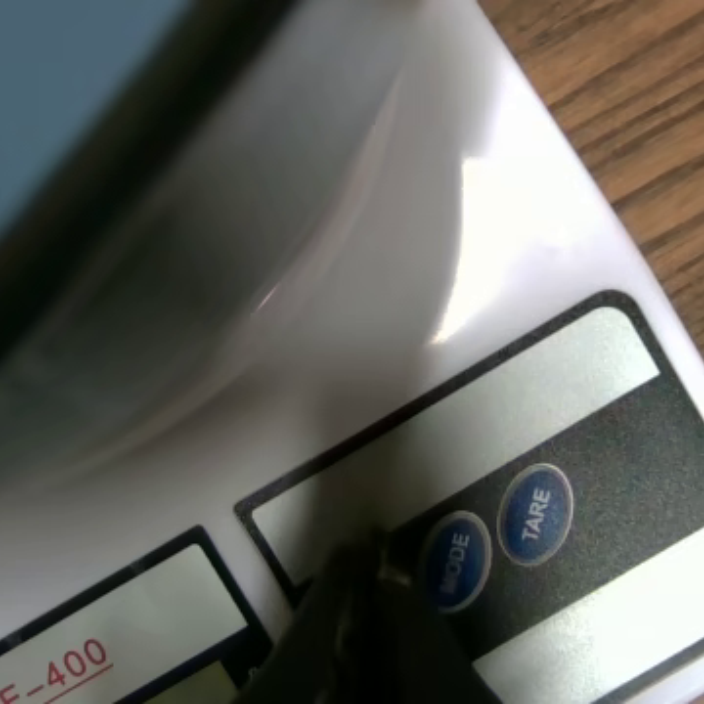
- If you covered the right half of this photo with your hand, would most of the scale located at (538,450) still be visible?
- no
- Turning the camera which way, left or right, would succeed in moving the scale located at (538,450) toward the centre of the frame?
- right
